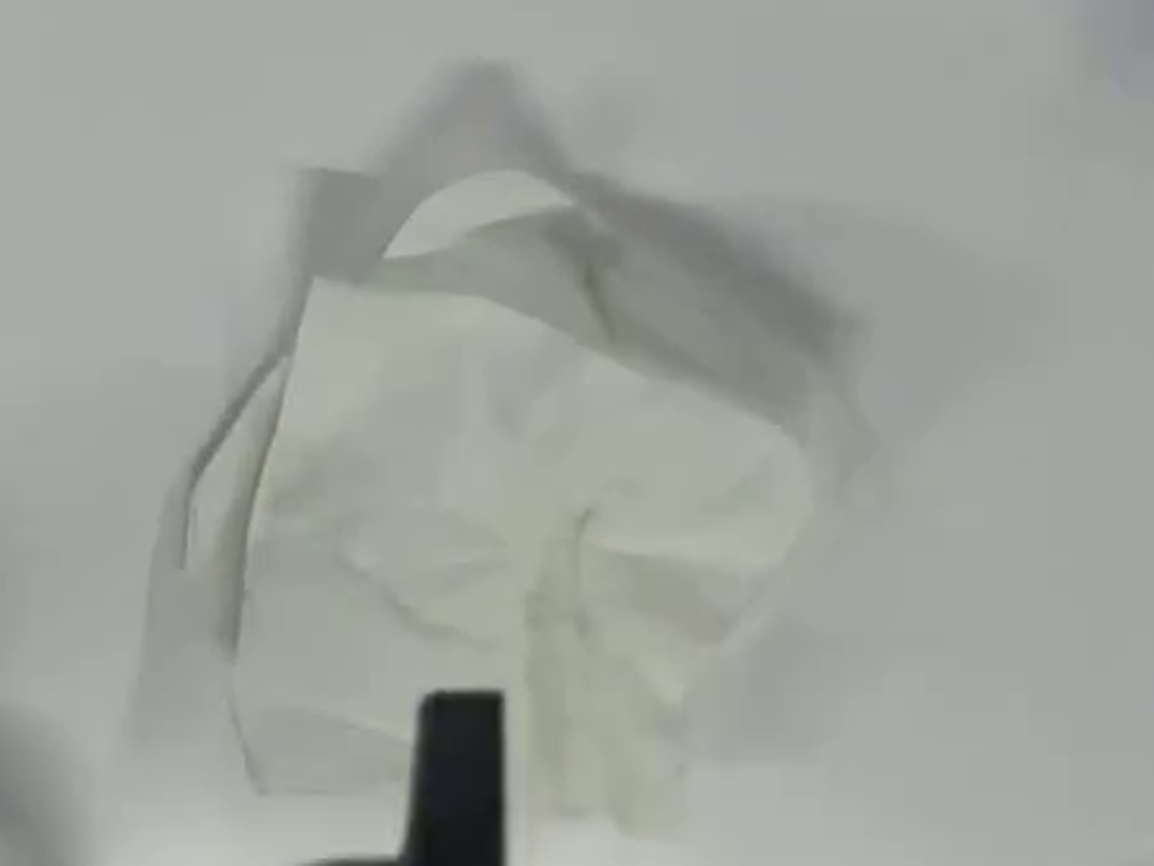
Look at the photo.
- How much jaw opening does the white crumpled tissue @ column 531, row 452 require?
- about 4.7 inches
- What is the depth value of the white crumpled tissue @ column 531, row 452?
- about 15.4 inches
